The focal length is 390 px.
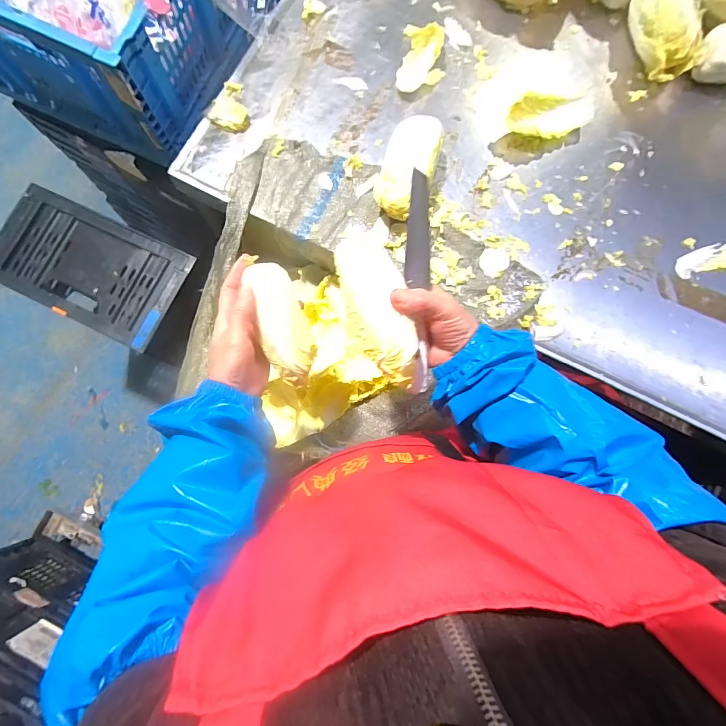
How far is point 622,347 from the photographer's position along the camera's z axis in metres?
0.563

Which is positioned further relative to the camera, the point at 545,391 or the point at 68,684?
the point at 545,391

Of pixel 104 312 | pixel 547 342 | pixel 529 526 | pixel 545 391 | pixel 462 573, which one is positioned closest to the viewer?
pixel 462 573

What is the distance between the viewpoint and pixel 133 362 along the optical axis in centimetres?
127.3

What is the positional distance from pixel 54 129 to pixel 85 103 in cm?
16.0

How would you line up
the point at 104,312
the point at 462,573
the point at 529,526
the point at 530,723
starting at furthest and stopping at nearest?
the point at 104,312 → the point at 529,526 → the point at 462,573 → the point at 530,723

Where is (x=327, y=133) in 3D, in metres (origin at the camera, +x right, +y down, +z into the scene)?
(-0.057, -0.353, 0.605)

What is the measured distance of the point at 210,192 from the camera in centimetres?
57.8

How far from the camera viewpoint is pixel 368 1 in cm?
63.7

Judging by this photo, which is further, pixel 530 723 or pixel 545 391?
pixel 545 391

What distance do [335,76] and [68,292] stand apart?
789mm

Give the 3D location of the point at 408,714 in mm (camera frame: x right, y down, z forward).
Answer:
(17, 135, 148)

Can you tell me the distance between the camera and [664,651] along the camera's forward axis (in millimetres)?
162

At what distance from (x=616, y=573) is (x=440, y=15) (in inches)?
30.96

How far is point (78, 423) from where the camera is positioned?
1228mm

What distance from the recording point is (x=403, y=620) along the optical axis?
0.161 metres

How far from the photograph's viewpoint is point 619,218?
59.7cm

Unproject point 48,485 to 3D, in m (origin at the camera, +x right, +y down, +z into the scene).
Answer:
(-1.037, 0.402, 1.204)

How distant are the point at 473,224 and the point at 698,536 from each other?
0.456 m

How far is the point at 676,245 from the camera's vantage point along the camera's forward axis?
59.5 centimetres

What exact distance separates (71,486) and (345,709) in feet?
4.699

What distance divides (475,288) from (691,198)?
344 millimetres

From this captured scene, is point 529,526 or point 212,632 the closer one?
point 212,632
